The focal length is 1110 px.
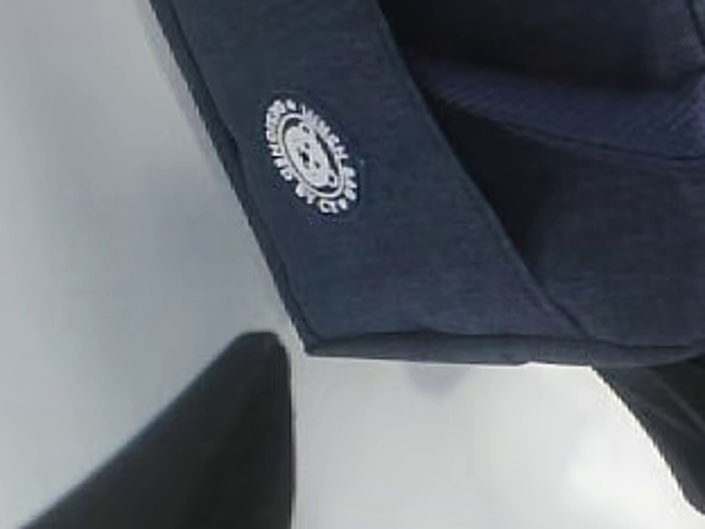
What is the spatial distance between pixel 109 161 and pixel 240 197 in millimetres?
36

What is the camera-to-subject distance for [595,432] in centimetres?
39.3

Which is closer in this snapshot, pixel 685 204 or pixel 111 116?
pixel 685 204

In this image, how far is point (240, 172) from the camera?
310 millimetres

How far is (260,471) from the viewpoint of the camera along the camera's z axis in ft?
0.35

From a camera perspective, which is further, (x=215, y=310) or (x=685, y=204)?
(x=215, y=310)

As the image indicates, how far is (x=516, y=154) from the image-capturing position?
0.22m

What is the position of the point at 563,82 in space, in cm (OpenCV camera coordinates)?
(3.8, -3.3, 19.9)

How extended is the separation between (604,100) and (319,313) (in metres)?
0.14

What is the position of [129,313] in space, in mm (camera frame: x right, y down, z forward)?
(-57, 12, 303)

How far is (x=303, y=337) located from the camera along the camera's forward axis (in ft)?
1.06

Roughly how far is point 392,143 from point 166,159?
3.54 inches

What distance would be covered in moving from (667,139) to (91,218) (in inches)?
6.55

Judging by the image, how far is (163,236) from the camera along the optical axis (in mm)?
306

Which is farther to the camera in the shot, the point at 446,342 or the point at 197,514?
the point at 446,342

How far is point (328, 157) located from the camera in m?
0.26

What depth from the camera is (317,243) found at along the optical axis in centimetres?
28.5

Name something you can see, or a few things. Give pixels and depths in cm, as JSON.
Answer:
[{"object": "round white logo", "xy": [317, 157], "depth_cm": 26.1}]
